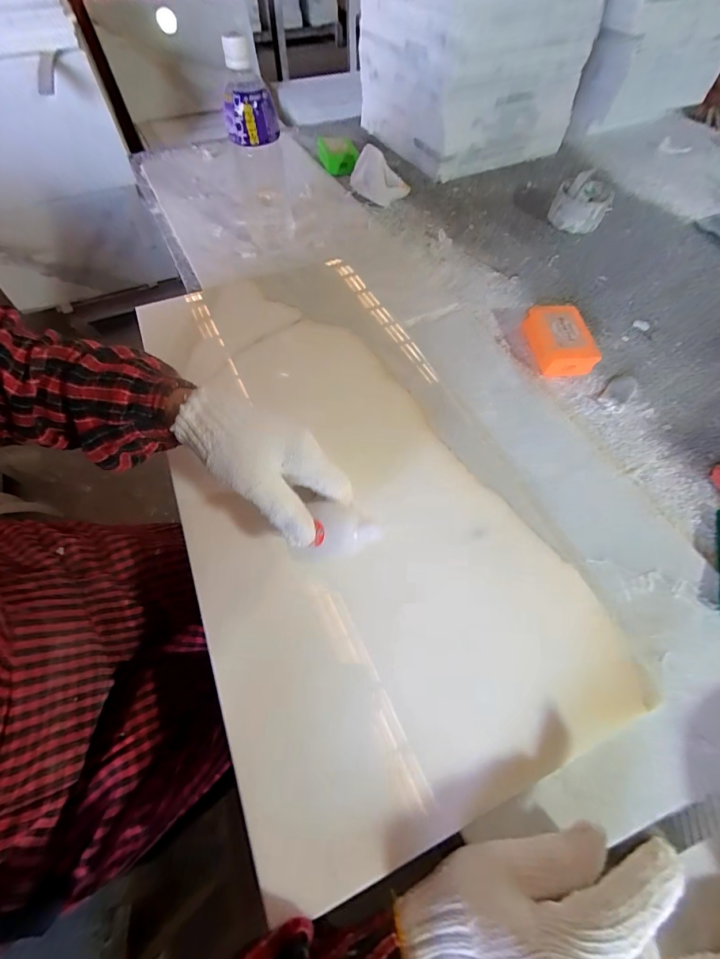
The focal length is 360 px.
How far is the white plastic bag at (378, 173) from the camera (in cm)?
62.8
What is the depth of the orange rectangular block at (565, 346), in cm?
45.3
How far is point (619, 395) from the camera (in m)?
0.431
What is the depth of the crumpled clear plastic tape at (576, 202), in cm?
59.6
